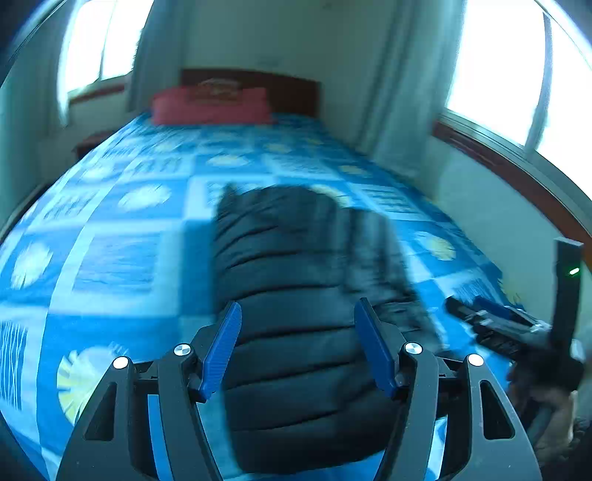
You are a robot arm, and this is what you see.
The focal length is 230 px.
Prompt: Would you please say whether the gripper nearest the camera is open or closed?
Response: It is open.

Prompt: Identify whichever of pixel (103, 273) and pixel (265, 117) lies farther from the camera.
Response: pixel (265, 117)

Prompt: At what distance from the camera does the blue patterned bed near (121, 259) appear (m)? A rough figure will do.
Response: 0.31 metres

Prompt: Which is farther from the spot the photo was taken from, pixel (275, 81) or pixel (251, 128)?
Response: pixel (275, 81)

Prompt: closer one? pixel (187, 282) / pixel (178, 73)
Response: pixel (187, 282)

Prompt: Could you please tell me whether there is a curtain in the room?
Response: Yes, there is.

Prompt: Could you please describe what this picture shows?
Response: A dark, wrinkled piece of fabric lies on a bed with a blue patterned cover, with gripper fingers in front of it and another black device at the right.

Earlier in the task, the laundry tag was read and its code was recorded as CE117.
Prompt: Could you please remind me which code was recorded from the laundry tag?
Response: The recorded laundry tag code was CE117.

